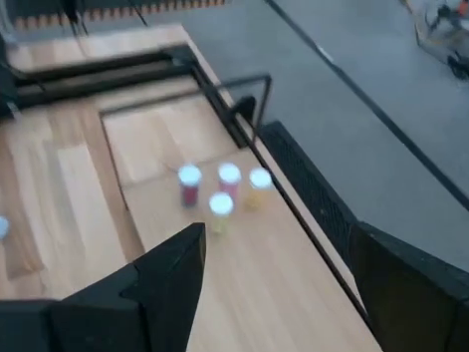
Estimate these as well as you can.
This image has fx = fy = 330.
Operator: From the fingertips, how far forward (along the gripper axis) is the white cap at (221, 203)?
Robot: 24.0 cm.
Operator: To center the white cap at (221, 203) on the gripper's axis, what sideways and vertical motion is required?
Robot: 4.4 cm left; 9.8 cm down.
